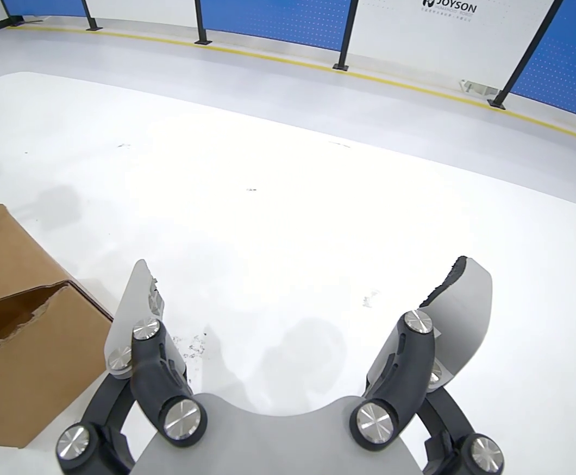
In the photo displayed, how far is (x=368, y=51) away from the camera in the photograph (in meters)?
2.15

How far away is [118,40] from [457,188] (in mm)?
3452

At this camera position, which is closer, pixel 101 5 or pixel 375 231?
pixel 375 231

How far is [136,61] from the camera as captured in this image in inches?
86.14

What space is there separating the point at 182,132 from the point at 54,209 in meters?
0.17

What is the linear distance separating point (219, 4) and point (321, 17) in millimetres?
927

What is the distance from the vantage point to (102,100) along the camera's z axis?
0.38 metres

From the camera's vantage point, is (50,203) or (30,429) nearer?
(30,429)

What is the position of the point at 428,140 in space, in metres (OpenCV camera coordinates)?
(0.884, -0.616, 1.670)

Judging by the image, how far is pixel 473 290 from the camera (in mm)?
76

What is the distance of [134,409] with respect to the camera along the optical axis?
148mm

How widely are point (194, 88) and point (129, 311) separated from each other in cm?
220.4

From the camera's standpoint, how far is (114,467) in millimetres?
62

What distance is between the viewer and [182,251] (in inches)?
8.77

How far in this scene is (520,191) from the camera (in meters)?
0.32

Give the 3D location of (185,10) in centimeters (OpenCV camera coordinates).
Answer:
(-96.7, -211.3, 240.3)

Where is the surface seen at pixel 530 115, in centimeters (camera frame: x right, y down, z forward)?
(207.3, -104.4, 212.4)

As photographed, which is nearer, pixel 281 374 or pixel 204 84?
pixel 281 374

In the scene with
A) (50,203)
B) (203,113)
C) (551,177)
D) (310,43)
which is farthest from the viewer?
(310,43)

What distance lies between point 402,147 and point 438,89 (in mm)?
1119

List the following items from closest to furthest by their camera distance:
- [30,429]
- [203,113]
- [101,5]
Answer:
[30,429] → [203,113] → [101,5]

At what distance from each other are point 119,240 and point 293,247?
0.488 feet

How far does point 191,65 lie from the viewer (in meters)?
2.16
